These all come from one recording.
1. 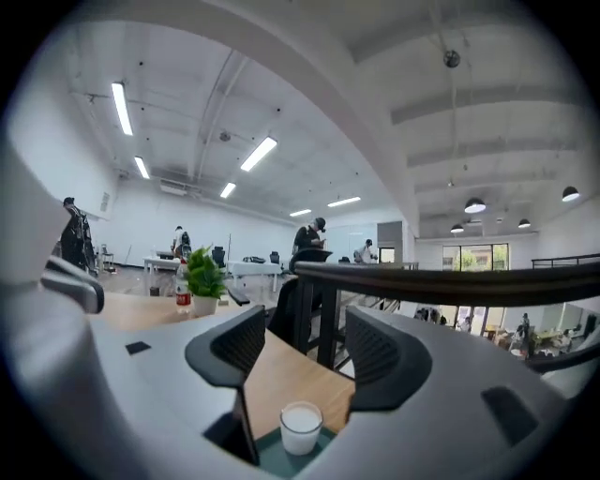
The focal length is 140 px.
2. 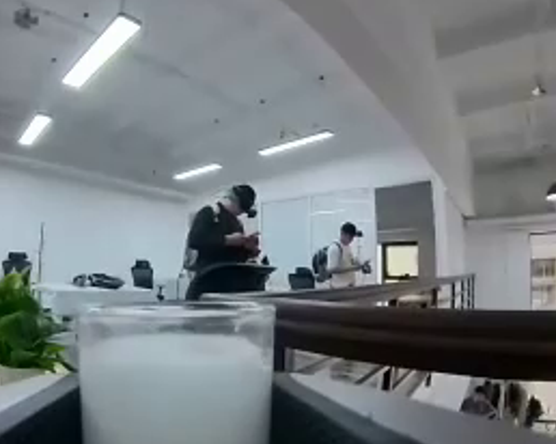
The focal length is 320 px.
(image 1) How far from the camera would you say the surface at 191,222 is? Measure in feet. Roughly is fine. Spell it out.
fifteen feet
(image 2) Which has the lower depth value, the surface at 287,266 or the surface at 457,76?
the surface at 457,76
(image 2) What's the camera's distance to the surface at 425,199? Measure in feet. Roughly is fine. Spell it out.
seventeen feet
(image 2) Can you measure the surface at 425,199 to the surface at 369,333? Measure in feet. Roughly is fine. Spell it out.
seventeen feet
